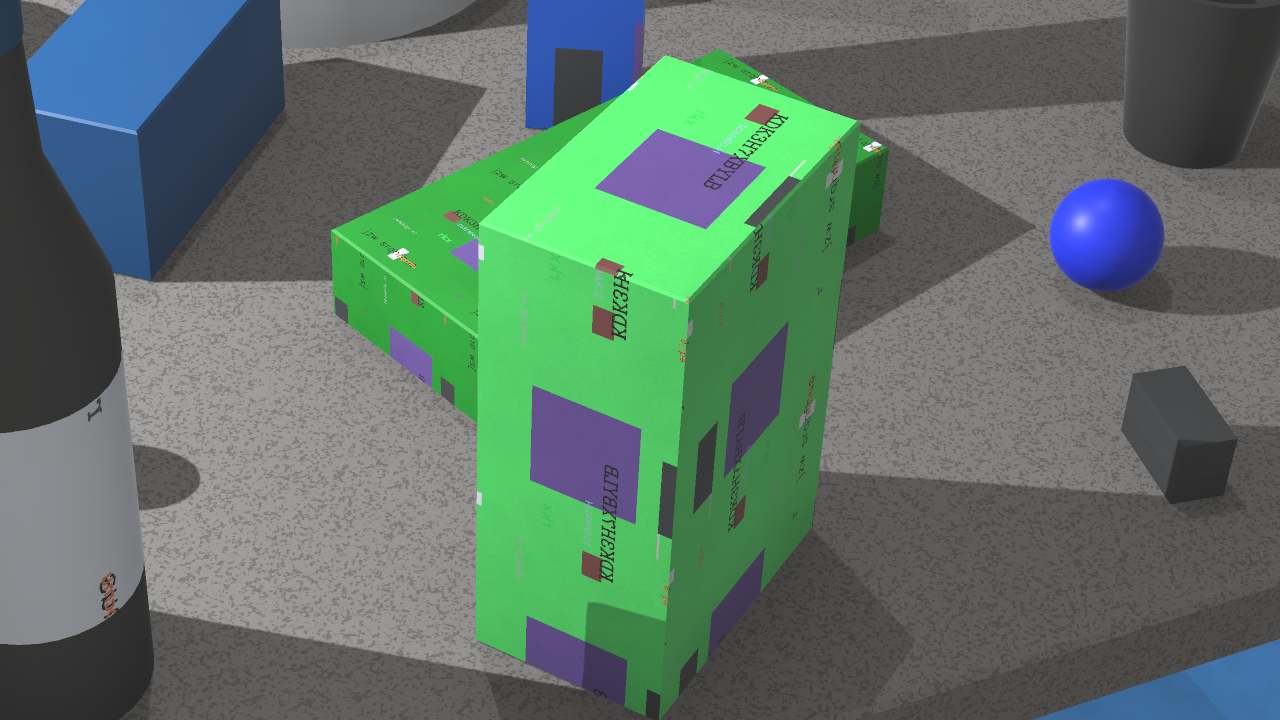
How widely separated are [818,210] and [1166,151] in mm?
308

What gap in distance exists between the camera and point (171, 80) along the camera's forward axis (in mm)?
866

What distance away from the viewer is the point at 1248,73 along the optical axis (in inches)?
36.74

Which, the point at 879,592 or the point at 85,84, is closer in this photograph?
the point at 879,592

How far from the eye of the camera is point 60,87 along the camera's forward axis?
0.859 metres

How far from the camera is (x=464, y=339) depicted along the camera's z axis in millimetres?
812

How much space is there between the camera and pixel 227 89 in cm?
90.8

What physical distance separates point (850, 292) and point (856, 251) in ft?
0.082

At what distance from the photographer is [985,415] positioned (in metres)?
0.844

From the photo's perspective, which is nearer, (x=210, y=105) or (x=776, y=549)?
(x=776, y=549)

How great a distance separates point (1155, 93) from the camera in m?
0.948

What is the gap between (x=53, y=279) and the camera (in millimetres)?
627

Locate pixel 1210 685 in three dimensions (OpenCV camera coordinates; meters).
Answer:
(0.390, 0.223, 1.735)

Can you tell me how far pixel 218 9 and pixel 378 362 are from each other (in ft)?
0.492

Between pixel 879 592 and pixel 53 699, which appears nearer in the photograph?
pixel 53 699

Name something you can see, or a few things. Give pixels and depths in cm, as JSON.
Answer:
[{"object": "box", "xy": [656, 377], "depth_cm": 65.3}, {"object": "block", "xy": [1178, 434], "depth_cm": 80.3}]

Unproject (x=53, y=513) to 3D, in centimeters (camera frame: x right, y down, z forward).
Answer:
(-15.3, 4.0, 66.1)

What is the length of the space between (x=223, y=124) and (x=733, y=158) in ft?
0.948
